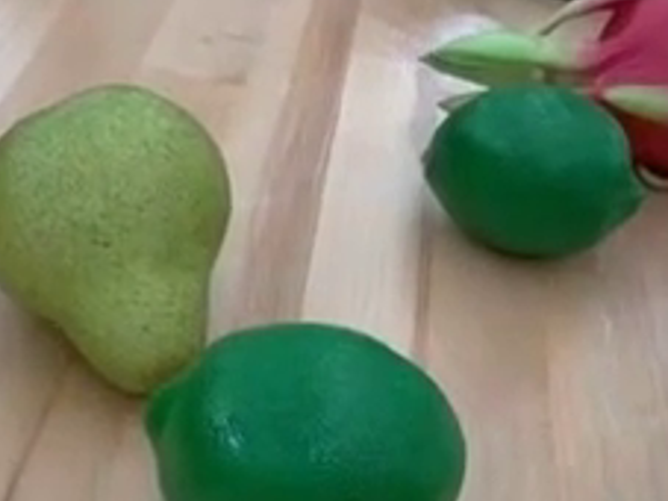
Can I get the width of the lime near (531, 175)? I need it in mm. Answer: 74 mm
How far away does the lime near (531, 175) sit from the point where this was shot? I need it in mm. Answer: 363 mm
